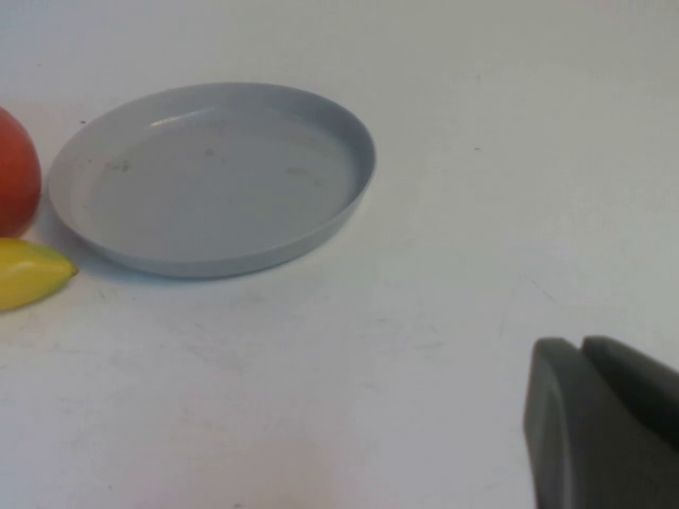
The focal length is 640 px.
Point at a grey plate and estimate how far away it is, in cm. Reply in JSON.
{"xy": [213, 175], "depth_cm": 38.4}
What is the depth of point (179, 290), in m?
0.31
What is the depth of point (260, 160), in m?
0.40
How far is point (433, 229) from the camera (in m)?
0.35
